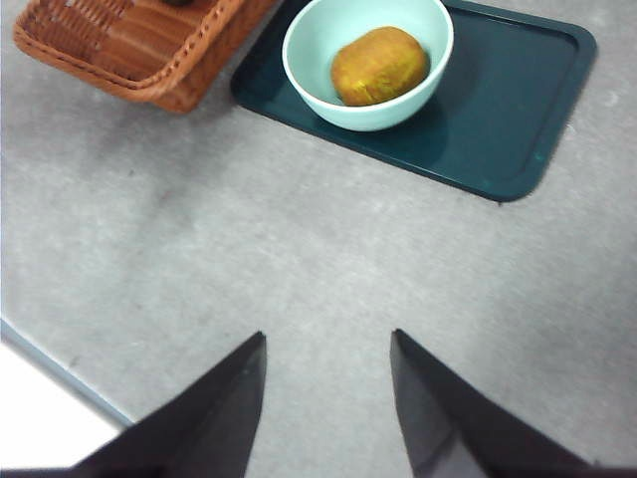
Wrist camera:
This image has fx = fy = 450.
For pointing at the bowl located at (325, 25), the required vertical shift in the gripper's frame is up.
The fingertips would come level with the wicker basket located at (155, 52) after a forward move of 36cm.
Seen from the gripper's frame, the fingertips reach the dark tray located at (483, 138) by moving 12cm to the right, 2cm up and 24cm forward.
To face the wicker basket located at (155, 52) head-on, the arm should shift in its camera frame up.
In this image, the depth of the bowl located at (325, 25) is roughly 36cm.
